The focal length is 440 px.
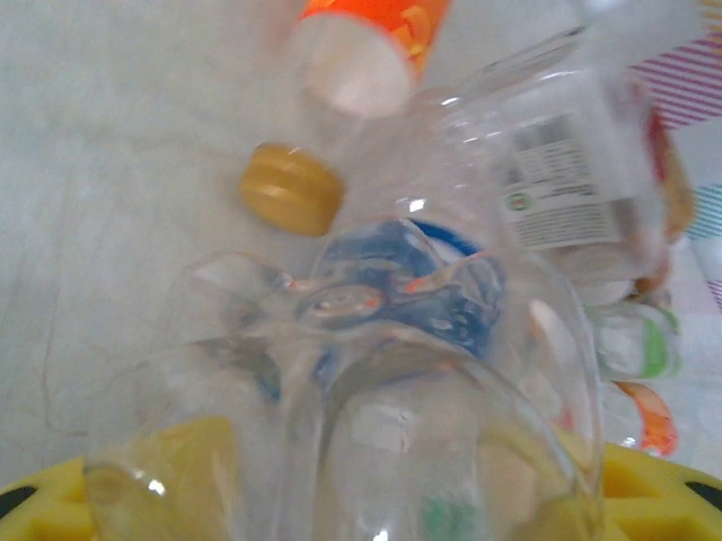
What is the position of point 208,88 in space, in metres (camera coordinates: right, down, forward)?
(-0.061, -0.076, 0.182)

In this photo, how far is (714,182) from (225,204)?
54.9cm

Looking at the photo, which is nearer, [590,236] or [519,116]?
[519,116]

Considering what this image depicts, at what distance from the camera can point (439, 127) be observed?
0.216 metres

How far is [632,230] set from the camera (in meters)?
0.244

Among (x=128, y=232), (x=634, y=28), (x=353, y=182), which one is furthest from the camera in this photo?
(x=634, y=28)

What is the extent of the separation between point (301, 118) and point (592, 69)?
0.141 m

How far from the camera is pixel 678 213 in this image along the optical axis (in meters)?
0.356

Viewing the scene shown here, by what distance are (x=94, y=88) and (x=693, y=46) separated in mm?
482

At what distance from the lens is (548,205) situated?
25.6 centimetres

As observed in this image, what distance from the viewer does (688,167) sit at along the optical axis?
19.11 inches

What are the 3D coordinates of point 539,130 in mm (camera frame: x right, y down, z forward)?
(96, -74, 229)

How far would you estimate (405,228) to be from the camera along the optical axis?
0.180 metres

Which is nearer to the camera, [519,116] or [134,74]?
[134,74]

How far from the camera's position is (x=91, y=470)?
67 mm

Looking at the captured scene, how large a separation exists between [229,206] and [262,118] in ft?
0.145

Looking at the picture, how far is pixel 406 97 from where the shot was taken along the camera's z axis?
0.187 metres

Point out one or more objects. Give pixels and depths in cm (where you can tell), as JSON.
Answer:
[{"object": "clear bottle", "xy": [340, 338]}, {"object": "white barcode label", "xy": [560, 197], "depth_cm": 24.9}, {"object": "tan cap", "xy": [292, 187], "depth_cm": 15.9}]
